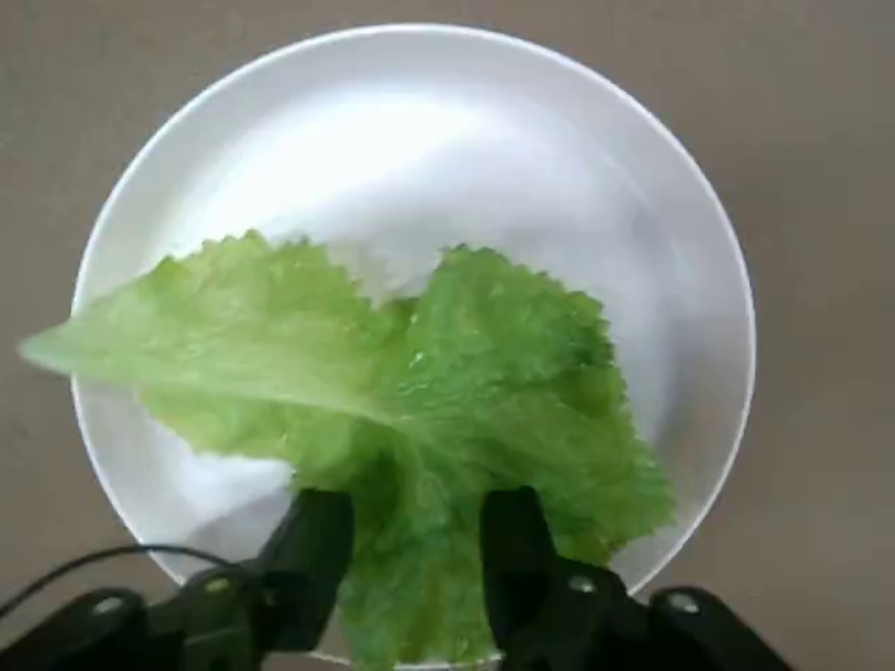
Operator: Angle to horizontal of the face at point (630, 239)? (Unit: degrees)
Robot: 30 deg
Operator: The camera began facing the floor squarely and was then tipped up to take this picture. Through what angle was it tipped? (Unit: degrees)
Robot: 15 deg
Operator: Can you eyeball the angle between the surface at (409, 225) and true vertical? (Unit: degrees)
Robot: 87 deg
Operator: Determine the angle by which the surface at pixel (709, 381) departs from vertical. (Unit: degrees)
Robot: 54 deg
